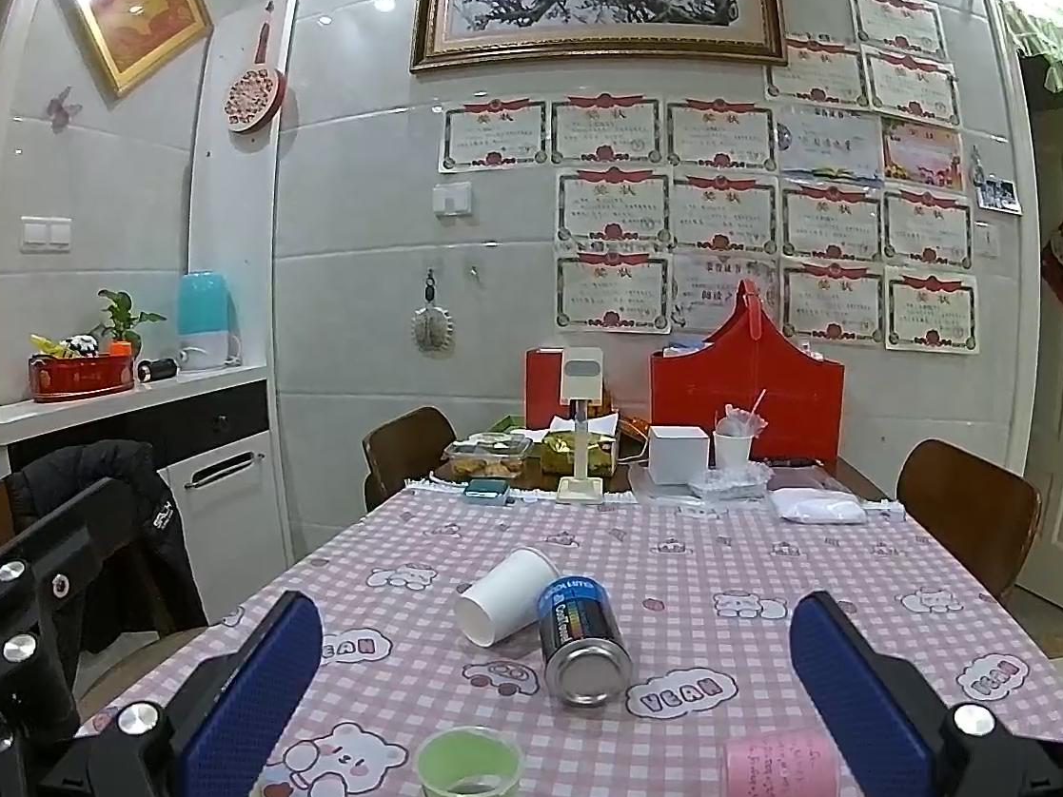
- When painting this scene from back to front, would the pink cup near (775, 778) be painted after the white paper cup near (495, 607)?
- Yes.
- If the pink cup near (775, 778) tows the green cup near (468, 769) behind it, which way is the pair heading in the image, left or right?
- Right.
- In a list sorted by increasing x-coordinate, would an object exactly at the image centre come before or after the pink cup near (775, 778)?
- Before.
